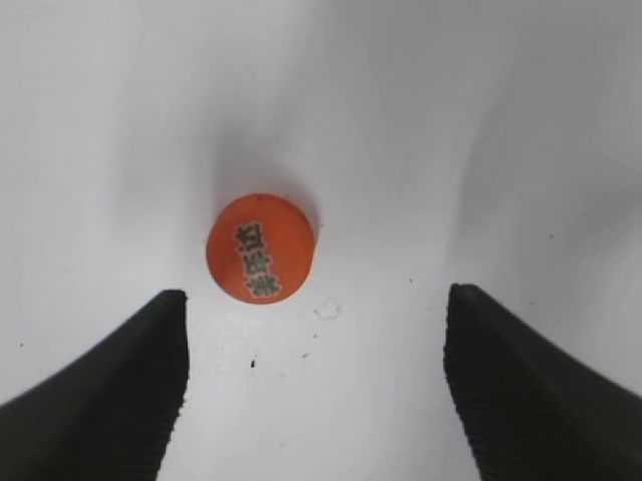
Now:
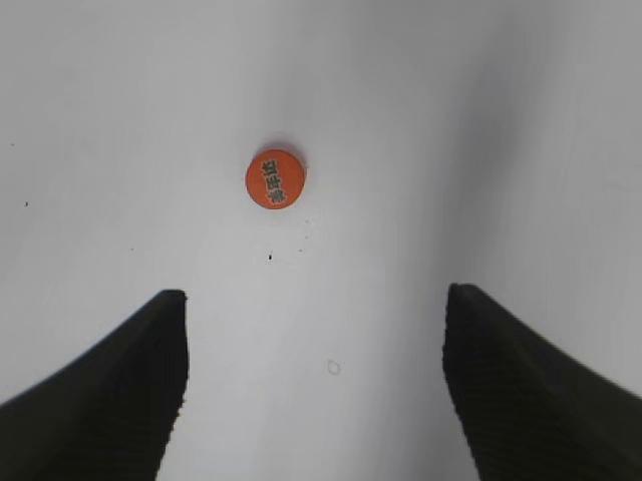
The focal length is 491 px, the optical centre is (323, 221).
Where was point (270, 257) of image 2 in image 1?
[253, 363]
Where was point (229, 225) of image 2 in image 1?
hidden
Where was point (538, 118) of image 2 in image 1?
out of view
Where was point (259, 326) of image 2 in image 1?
[234, 456]
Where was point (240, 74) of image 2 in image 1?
[196, 56]
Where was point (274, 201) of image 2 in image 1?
[258, 293]
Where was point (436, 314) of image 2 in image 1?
hidden
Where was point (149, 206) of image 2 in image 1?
[47, 279]
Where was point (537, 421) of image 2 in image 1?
on the gripper
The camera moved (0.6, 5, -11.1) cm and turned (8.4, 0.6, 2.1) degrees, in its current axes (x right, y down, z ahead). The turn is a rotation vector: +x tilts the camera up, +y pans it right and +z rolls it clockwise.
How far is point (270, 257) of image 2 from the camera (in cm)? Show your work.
In image 1: (253, 363)
Lens distortion: small
Without the rotation = (253, 363) rotated by (-8.4, -0.6, -2.1) degrees = (251, 448)
Shift in y = 448 - 257 = 191 px
Pixels from centre = 448 - 221 = 227 px
Depth = (focal length · move down - pixels from centre · move ahead) / shift = (491 · 5 - 227 · (-11.1)) / 191 = (2455 - (-2519.7)) / 191 = 4974.7 / 191 = 26.0 cm
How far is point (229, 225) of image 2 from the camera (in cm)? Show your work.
In image 1: hidden, so can't triangulate
Depth ≈ 25.8 cm
